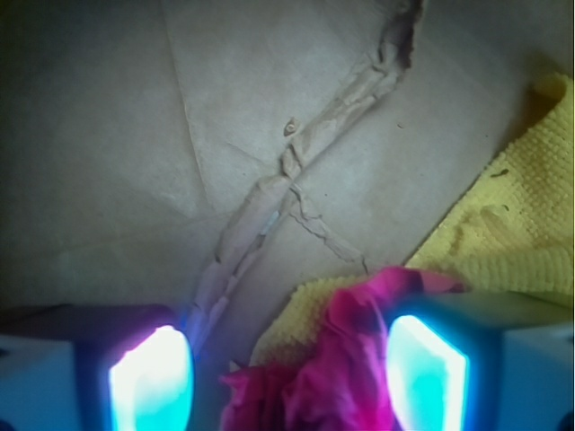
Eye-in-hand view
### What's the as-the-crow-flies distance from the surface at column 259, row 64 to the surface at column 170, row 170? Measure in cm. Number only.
3.4

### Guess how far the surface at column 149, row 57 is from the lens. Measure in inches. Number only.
2.8

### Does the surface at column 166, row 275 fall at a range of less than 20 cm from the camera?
yes

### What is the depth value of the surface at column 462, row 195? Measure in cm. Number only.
8.3

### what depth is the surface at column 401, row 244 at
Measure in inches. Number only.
3.2

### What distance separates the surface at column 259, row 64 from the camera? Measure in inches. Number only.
2.9

